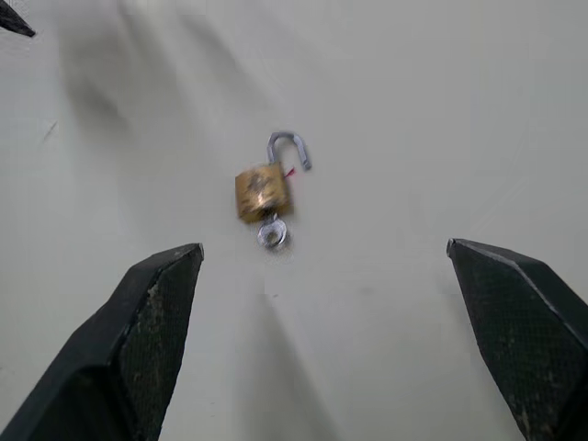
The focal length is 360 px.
<question>What depth does the camera see the spot at column 239, row 60 at in cm? Reply in plain English.</question>
<answer>The spot at column 239, row 60 appears at a camera distance of 23.6 cm.</answer>
<question>Give me the depth of the spot at column 115, row 103. Give it in cm. Reply in plain English.</question>
<answer>Along the camera's viewing axis, the spot at column 115, row 103 is 22.8 cm out.</answer>
<question>From where this photo was taken, how far away is the spot at column 71, row 78 in cm? Reply in plain English.</question>
<answer>The spot at column 71, row 78 appears at a camera distance of 24.8 cm.</answer>
<question>Which is the more faraway one, the spot at column 142, row 341 or the spot at column 455, row 252? Reply in plain English.</question>
<answer>Of the two, the spot at column 142, row 341 and the spot at column 455, row 252, the farther is the spot at column 455, row 252.</answer>
